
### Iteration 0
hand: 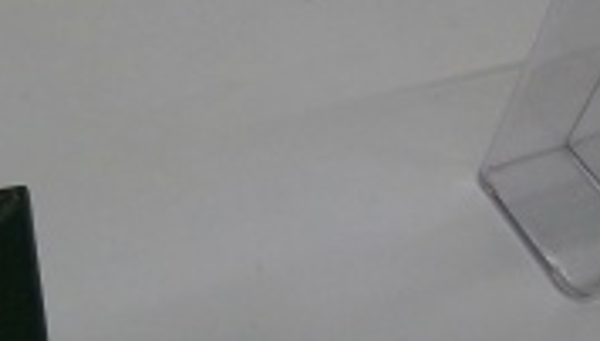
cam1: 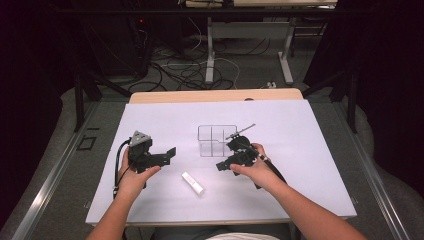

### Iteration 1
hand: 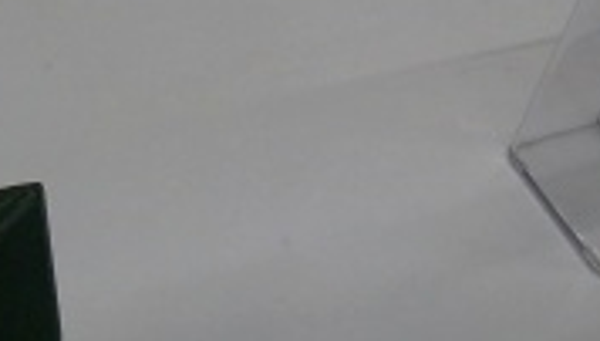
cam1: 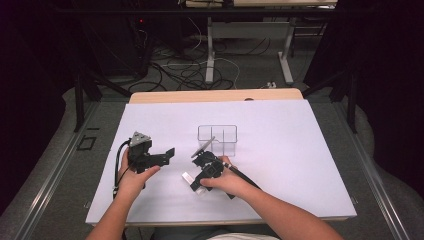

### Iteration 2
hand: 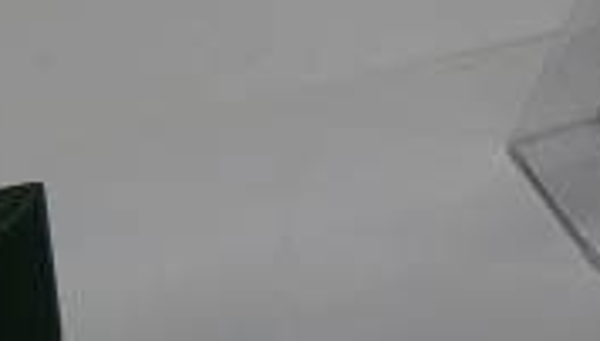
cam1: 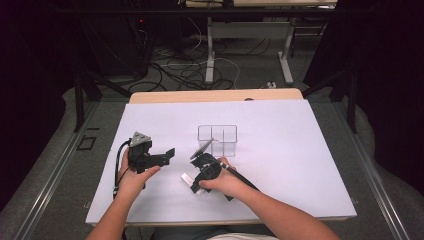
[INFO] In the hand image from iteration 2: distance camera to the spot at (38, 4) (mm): 273
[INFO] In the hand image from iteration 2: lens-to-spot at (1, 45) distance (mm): 257
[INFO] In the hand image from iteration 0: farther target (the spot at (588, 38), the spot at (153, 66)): spot at (153, 66)
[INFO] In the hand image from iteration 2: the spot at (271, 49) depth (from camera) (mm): 271
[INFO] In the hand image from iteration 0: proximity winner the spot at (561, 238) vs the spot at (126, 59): spot at (561, 238)
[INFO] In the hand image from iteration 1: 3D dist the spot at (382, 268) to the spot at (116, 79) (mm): 112
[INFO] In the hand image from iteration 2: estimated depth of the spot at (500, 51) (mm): 285
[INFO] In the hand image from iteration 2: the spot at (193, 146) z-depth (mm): 237
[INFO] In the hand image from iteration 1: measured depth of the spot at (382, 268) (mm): 216
